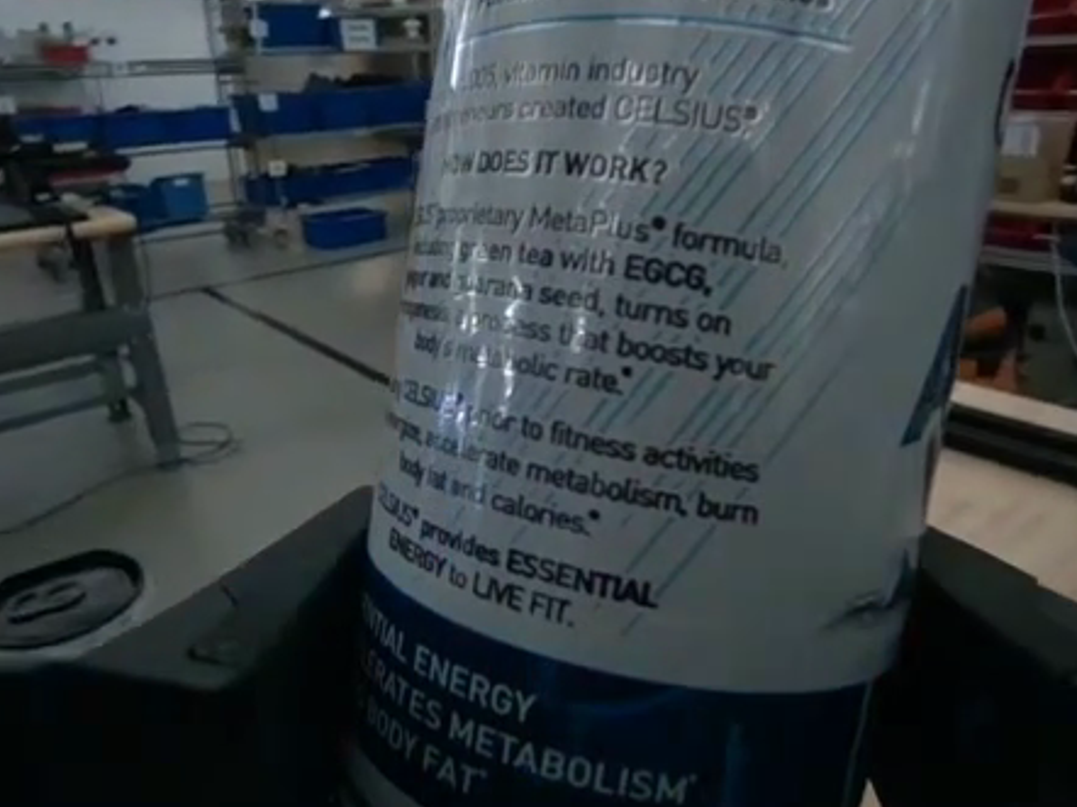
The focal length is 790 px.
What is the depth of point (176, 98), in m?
4.654
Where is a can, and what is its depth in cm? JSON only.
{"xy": [717, 103], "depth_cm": 6.1}
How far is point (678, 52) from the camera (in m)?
0.061
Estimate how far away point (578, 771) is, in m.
0.063
